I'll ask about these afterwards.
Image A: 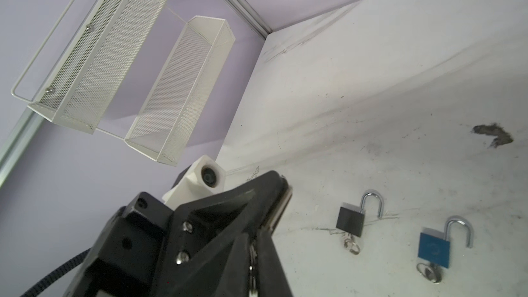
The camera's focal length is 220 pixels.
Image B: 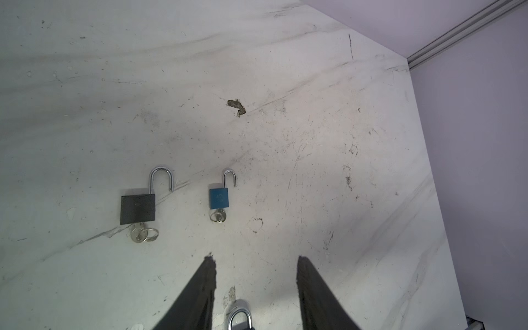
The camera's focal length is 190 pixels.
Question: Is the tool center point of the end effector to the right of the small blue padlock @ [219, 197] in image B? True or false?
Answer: true

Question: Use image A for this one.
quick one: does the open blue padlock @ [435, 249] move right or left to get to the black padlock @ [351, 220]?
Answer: left

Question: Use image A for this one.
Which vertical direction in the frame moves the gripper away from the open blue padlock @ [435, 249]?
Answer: up

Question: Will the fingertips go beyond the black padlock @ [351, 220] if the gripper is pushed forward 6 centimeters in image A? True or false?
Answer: false

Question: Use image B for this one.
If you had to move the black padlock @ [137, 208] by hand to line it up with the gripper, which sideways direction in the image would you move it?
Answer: right

